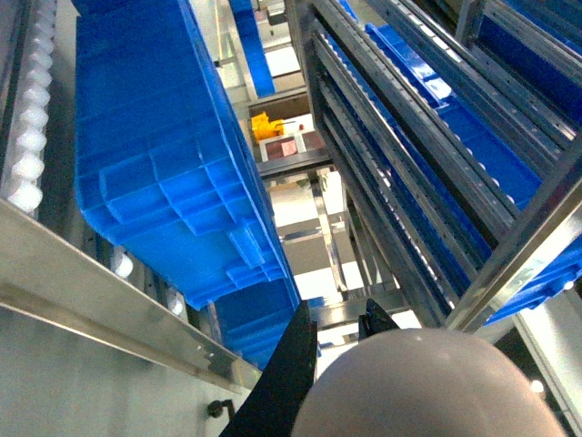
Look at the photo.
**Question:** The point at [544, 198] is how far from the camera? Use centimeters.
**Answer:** 42.0

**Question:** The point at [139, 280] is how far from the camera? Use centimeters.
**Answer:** 43.3

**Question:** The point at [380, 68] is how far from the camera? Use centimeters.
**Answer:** 74.6

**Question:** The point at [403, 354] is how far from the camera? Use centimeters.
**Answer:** 7.4

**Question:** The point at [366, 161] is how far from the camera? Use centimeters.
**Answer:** 103.7

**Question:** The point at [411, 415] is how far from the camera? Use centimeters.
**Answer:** 6.3

